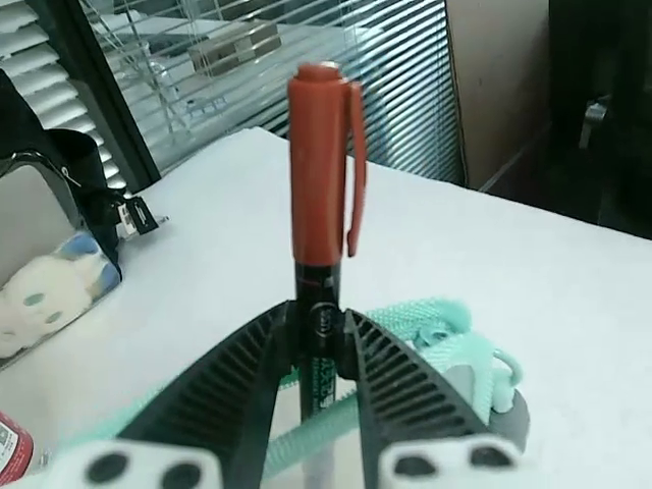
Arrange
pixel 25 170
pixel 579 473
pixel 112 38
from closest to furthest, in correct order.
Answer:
pixel 579 473
pixel 25 170
pixel 112 38

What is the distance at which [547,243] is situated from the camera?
427 millimetres

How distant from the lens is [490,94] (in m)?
0.87

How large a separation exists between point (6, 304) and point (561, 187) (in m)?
1.15

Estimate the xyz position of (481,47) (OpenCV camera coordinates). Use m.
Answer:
(0.252, -0.345, 0.806)

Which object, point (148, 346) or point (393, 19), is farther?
point (393, 19)

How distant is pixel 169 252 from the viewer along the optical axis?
516mm

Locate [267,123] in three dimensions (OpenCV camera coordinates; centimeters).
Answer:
(-12.0, -20.7, 78.7)

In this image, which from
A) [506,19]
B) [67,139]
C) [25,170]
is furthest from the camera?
[506,19]

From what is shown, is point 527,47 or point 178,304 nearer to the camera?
point 178,304

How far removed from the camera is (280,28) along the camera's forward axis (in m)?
0.75

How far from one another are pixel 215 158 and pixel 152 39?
17.6 cm

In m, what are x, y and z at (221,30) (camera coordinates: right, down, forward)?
(-0.173, -0.321, 0.689)

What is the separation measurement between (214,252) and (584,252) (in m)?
0.37

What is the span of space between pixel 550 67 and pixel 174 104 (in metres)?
0.76

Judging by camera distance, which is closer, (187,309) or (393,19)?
(187,309)

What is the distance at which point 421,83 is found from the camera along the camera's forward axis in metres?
0.92

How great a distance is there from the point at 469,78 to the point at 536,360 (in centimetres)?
61.4

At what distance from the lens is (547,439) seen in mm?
300

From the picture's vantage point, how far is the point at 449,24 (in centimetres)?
74.1

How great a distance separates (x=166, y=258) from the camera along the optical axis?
509 mm

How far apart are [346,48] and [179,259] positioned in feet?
1.75

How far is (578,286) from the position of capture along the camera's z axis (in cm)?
38.7
